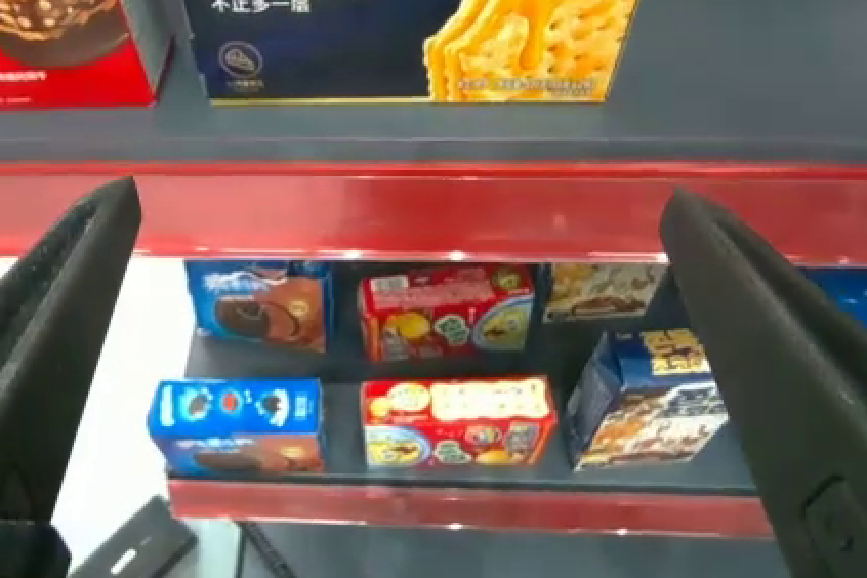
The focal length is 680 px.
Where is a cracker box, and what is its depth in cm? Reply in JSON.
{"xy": [453, 421], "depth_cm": 55.5}
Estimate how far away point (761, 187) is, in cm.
25.1
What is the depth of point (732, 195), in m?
0.254
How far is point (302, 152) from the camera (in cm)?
26.1
